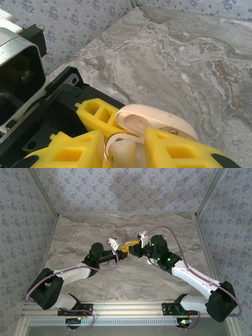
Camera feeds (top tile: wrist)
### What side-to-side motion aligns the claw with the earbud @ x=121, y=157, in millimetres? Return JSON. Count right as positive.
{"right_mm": -2}

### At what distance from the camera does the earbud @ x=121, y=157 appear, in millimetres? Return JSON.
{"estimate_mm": 93}

